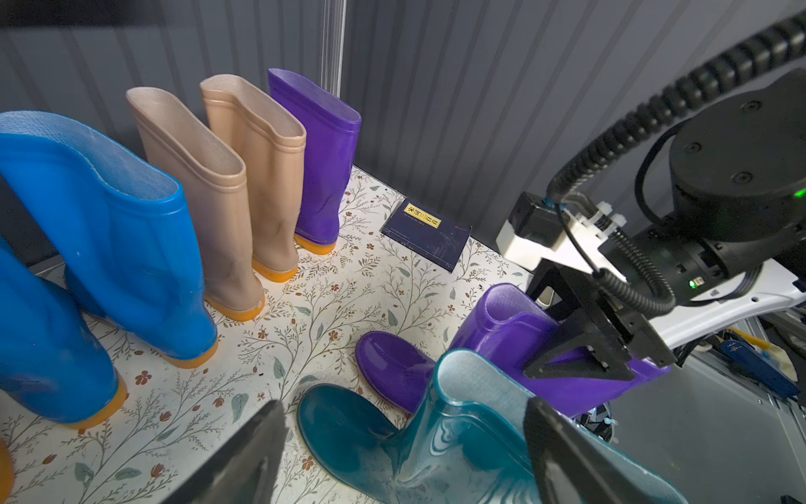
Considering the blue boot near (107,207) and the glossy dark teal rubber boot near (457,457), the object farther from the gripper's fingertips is the blue boot.
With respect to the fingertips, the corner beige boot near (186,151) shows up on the left side of the frame.
